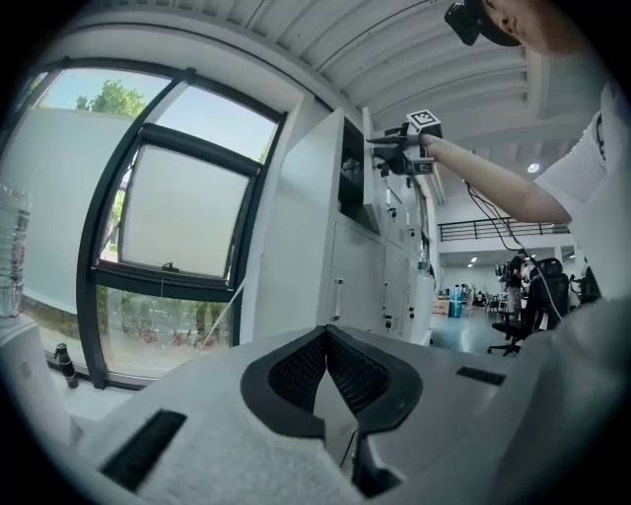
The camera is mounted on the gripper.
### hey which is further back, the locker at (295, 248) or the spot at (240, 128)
spot at (240, 128)

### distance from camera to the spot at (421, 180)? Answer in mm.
4339

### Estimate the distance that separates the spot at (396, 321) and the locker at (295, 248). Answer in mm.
610

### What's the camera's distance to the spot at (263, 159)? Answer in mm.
950

